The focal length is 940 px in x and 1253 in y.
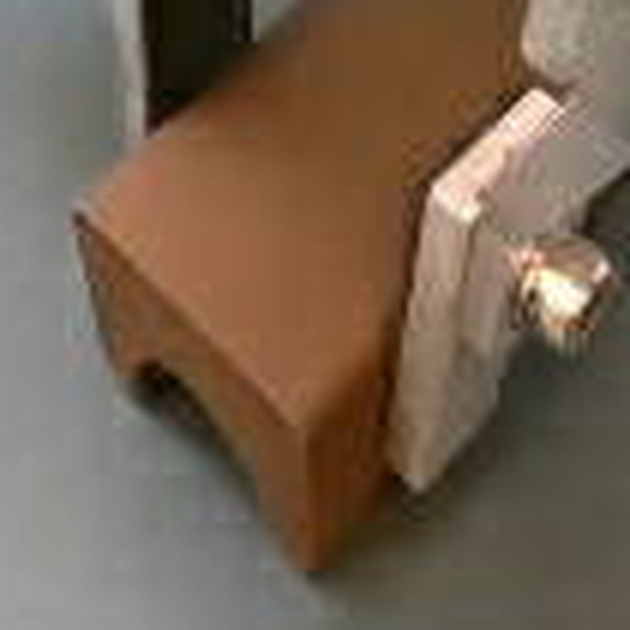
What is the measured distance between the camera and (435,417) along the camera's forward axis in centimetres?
13.2

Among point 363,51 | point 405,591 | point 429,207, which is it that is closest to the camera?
point 429,207

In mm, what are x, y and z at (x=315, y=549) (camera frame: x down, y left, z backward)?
(26, 0, -136)

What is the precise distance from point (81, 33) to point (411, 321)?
123 millimetres

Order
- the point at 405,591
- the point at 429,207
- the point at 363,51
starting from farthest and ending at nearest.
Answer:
1. the point at 363,51
2. the point at 405,591
3. the point at 429,207

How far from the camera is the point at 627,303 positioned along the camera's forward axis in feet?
0.539

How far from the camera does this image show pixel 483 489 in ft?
0.478

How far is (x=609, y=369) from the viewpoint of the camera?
0.157 metres

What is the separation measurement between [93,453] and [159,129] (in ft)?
0.135

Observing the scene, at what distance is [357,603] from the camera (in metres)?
0.136

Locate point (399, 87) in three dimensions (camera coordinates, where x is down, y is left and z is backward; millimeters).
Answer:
(-27, -13, -160)

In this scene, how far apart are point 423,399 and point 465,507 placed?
0.020 metres

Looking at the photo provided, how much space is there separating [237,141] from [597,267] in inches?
2.39

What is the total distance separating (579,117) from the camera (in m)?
0.117

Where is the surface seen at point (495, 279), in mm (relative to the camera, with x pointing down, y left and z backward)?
(-3, -22, -119)

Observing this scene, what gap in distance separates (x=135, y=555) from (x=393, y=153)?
2.43 inches

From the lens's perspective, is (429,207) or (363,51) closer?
(429,207)

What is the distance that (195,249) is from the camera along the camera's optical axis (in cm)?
14.1

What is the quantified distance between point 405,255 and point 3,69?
11.6 cm

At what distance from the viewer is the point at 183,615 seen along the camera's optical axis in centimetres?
13.7

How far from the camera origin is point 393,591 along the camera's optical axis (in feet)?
0.450

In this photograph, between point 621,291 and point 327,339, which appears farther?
point 621,291
